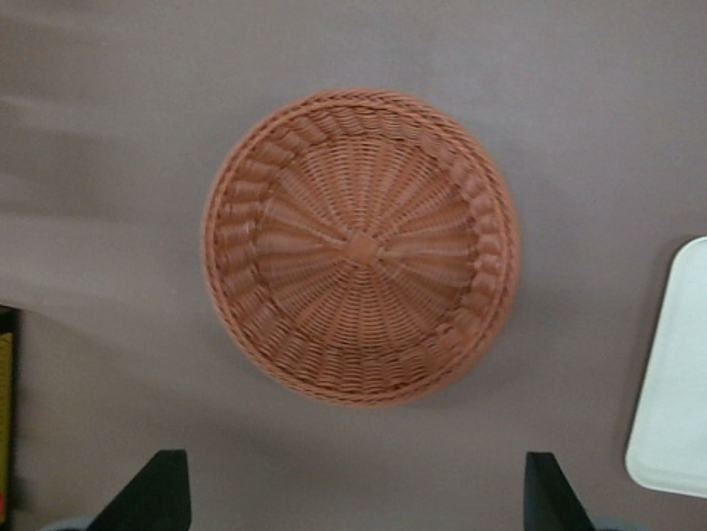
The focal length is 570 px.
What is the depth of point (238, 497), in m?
0.638
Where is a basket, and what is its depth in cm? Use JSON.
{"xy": [362, 247], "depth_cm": 55.9}
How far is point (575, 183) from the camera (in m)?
0.545
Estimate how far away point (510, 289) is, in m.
0.509
